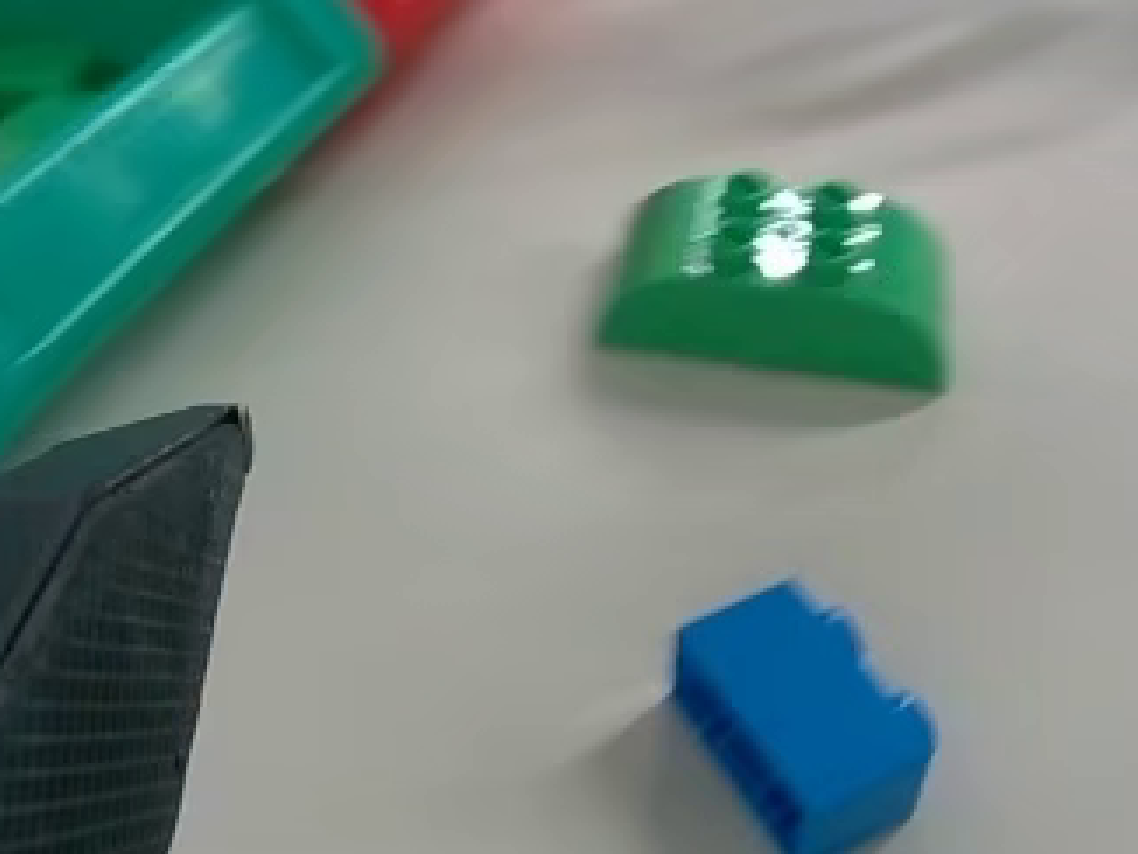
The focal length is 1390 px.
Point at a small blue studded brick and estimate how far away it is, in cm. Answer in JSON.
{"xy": [824, 754], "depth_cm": 17.4}
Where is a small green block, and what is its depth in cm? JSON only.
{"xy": [747, 267], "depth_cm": 24.4}
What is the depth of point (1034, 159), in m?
0.297
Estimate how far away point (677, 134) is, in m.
0.309
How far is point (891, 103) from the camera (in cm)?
31.6
